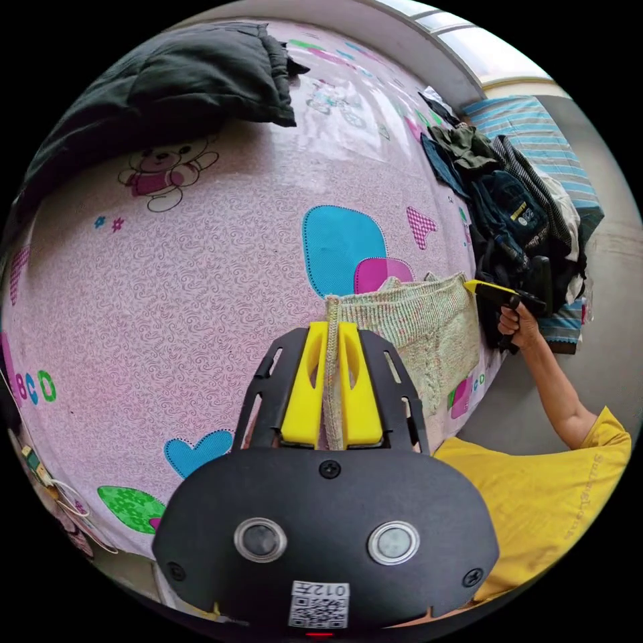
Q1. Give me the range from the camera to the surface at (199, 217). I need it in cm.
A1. approx. 15.7 cm

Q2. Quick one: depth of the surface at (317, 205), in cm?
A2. approx. 22.5 cm

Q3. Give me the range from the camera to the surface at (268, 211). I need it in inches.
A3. approx. 7.7 in

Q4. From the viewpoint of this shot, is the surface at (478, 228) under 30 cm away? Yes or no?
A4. no

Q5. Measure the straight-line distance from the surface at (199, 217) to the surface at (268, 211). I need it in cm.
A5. approx. 8.1 cm

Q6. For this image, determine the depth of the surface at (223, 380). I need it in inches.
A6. approx. 7.3 in

